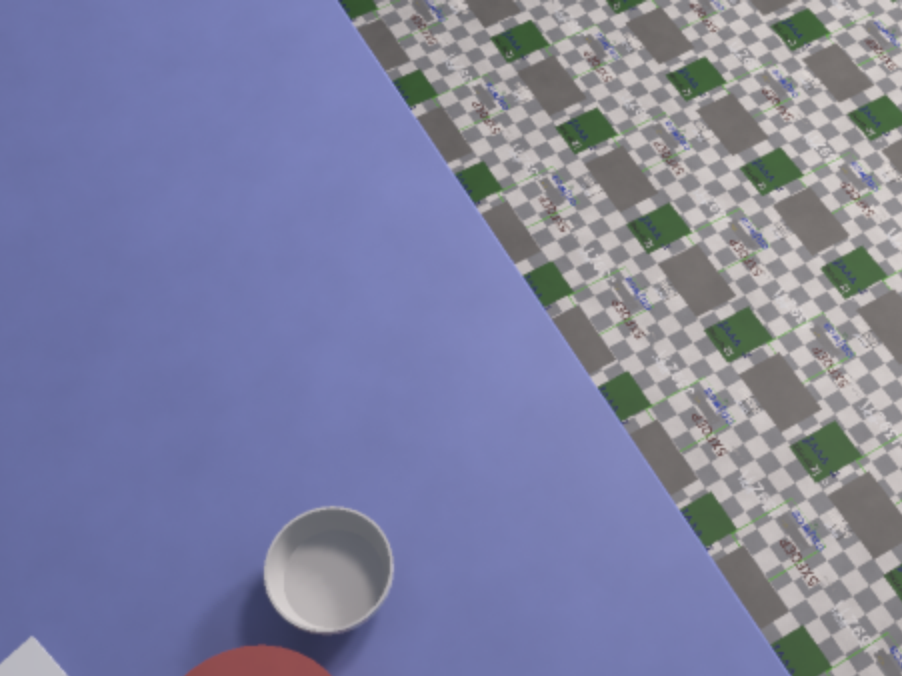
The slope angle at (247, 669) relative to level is 0 degrees.
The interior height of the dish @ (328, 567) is 21 millimeters.
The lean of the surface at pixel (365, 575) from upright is 90 degrees.
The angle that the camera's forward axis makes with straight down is 27 degrees.
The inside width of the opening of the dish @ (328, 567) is 70 millimeters.
